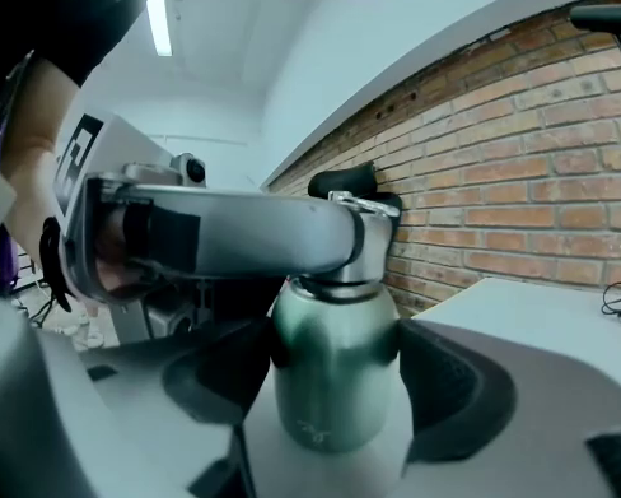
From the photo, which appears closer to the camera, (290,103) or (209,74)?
(290,103)

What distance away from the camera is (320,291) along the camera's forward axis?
0.08 meters

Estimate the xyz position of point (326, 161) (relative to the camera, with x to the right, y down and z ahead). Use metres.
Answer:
(0.098, -0.571, 1.163)

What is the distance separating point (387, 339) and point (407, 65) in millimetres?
797

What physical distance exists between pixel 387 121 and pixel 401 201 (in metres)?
0.36

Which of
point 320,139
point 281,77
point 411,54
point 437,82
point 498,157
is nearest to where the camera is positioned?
point 498,157

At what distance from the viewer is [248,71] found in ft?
7.69

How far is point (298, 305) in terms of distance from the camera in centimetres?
8.1

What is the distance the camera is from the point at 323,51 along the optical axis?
0.82 metres

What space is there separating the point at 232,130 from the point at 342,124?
2.55 metres

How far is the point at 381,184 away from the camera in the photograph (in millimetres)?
745

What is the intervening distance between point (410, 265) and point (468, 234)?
24.1 centimetres

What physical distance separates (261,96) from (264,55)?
86.7cm

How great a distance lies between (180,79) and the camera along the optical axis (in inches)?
83.94

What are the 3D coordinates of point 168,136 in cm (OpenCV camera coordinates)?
(-214.3, -157.1, 223.3)

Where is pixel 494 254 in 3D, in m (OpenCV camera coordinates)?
(0.477, 0.028, 0.378)

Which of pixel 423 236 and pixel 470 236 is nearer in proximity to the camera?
pixel 470 236

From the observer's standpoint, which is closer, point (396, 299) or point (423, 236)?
point (423, 236)

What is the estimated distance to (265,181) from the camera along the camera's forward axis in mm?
2407

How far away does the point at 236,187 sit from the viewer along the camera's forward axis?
2821mm

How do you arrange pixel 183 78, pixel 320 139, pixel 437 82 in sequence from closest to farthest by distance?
pixel 437 82 → pixel 320 139 → pixel 183 78

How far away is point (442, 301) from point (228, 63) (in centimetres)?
383.5

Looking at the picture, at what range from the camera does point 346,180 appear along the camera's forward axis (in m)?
0.78
